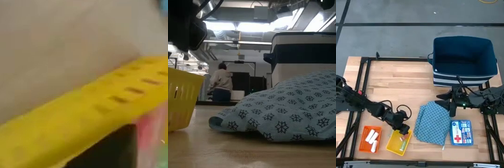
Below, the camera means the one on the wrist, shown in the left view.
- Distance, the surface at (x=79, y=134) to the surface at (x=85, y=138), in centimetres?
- approx. 0.3 cm
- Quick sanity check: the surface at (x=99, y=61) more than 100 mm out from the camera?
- yes
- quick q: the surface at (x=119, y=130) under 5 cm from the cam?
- no
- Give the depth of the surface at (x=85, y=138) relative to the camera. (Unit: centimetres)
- approx. 10.8 cm
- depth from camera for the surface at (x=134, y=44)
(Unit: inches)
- approx. 7.3 in
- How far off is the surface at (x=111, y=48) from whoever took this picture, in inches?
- approx. 7.0 in
